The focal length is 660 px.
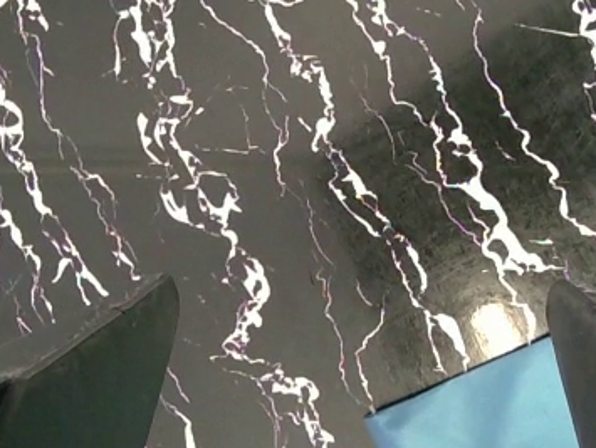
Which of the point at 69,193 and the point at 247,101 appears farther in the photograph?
the point at 69,193

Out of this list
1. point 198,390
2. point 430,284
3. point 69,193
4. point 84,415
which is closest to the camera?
point 84,415

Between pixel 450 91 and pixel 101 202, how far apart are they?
0.824 ft

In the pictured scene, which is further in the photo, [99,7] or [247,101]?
[99,7]

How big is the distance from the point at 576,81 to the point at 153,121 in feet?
0.869

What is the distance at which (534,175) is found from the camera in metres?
0.338

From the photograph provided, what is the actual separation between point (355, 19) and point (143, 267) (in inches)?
8.50

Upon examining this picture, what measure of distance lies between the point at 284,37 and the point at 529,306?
212mm

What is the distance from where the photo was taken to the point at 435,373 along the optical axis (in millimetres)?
372

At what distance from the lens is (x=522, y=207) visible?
343mm

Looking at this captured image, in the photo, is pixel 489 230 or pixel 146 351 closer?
pixel 146 351

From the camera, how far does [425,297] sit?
0.371 meters

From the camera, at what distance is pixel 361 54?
1.229ft

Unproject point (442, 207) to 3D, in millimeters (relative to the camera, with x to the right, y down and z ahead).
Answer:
(81, -9, 362)

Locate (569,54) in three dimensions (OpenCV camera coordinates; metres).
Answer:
(0.141, -0.088, 0.325)

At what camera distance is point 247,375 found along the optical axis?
0.426 meters

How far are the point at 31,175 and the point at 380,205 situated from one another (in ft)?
0.867

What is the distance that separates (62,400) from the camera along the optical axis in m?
0.101

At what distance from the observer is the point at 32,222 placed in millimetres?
493

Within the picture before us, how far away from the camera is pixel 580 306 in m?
0.127

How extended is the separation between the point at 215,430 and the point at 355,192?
0.186 m

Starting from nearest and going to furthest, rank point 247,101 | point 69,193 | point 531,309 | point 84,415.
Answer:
1. point 84,415
2. point 531,309
3. point 247,101
4. point 69,193

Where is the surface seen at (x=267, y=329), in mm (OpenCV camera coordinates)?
(-18, 66, 417)
